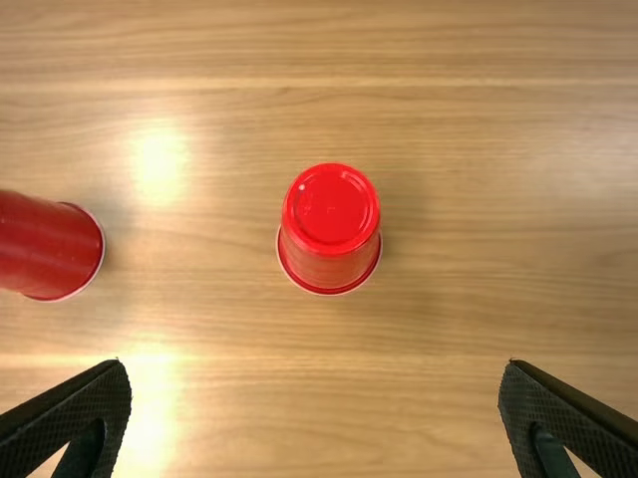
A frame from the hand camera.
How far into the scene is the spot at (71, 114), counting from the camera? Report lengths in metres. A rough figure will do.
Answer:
About 0.39 metres
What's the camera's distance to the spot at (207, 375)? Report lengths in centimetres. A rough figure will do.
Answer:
About 34 centimetres
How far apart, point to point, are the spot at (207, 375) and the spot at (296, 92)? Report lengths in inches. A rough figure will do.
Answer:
About 11 inches
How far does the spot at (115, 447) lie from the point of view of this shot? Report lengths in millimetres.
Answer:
About 90 millimetres
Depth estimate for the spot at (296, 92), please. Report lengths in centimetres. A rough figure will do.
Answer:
About 39 centimetres
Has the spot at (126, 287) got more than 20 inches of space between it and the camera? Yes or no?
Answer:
No
